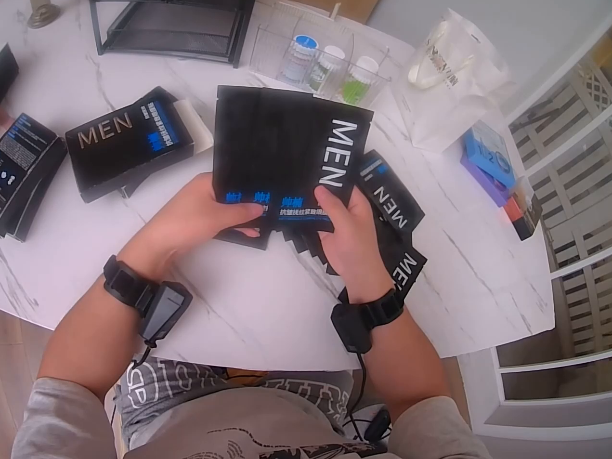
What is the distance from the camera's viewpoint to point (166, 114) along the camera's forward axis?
35.2 centimetres

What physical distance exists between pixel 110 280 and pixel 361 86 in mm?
514

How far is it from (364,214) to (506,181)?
55.9 centimetres

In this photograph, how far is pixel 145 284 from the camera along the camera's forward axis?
0.918 ft

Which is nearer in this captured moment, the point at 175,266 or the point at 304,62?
the point at 175,266

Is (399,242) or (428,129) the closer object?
(399,242)

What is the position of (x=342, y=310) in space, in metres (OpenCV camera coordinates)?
(0.045, 0.098, 0.351)

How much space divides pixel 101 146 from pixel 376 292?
0.40m

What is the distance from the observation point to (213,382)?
549mm

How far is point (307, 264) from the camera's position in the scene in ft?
1.38

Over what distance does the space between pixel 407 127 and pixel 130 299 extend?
61.2 centimetres

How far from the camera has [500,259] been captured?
1.932ft

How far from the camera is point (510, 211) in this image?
0.65 metres

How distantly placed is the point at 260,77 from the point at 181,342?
0.48 meters

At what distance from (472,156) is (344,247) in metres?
0.48

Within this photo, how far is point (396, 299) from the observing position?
1.164ft

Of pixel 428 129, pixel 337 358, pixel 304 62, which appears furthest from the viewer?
pixel 428 129

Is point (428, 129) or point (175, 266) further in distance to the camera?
point (428, 129)

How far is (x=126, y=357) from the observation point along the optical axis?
27.5 cm

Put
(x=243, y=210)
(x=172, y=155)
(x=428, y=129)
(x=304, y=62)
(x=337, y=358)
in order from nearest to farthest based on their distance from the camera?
(x=243, y=210) → (x=172, y=155) → (x=337, y=358) → (x=304, y=62) → (x=428, y=129)

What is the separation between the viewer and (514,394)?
1486 millimetres

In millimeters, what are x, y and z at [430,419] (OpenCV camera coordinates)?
(159, 236, 289)

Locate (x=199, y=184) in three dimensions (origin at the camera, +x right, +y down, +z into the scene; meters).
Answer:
(-0.111, -0.046, 0.294)
